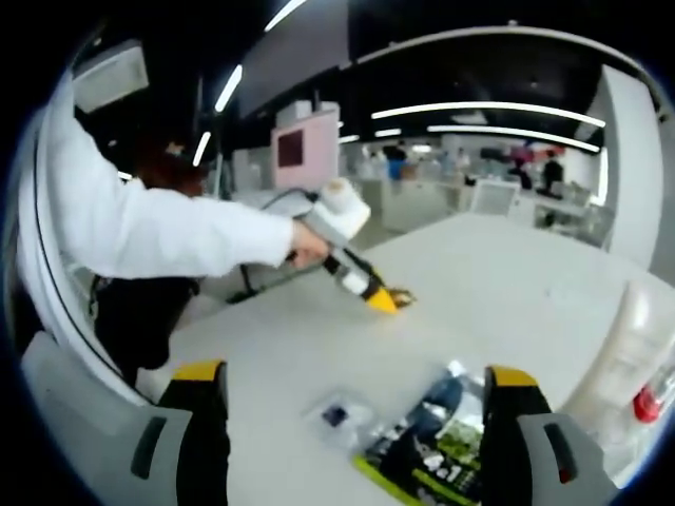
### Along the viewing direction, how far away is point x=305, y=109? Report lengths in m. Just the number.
3.368

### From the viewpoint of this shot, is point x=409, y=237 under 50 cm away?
no

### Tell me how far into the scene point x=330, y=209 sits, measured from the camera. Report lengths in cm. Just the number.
26.4

